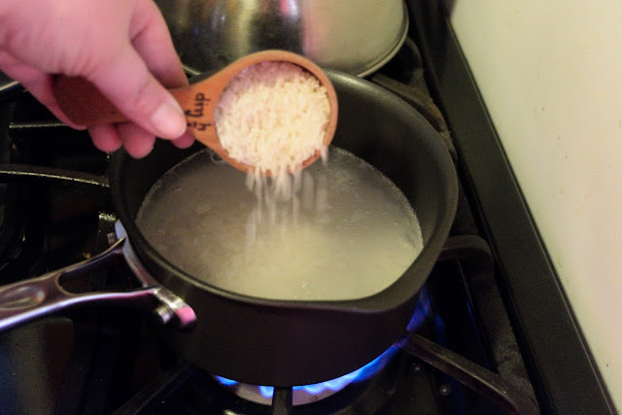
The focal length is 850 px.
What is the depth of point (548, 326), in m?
0.43
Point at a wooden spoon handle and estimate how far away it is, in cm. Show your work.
Pixel: (98, 104)
Edges: (56, 100), (194, 104)
Apparent span = √((194 − 56)² + (104 − 100)²) = 138 px
Physical span ≈ 6.5 cm
Distance from the camera = focal length × physical span / apparent span = 850 × 6.5 / 138 = 40.0 cm
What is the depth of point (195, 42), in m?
0.49
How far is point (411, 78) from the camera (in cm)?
57.8
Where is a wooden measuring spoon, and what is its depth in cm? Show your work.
Pixel: (189, 101)
Edges: (58, 103), (336, 97)
Apparent span = √((336 − 58)² + (103 − 97)²) = 278 px
Physical span ≈ 12.9 cm
Distance from the camera = focal length × physical span / apparent span = 850 × 12.9 / 278 = 39.4 cm
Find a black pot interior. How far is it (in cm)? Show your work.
Pixel: (358, 135)
Edges: (110, 173), (451, 170)
Apparent span = √((451 − 110)² + (173 − 170)²) = 341 px
Physical span ≈ 18.2 cm
Distance from the camera = focal length × physical span / apparent span = 850 × 18.2 / 341 = 45.4 cm
